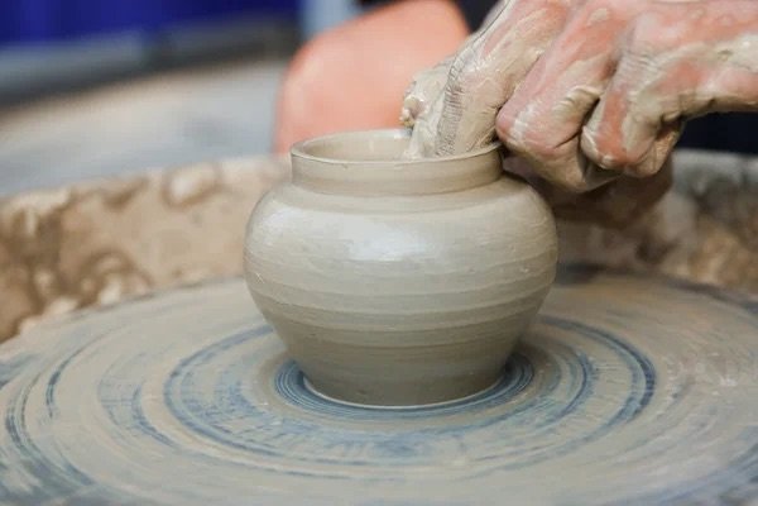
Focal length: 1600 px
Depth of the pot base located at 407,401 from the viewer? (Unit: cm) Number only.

71.9

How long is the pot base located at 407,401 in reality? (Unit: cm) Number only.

8.4

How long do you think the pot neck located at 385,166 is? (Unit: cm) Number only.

9.2

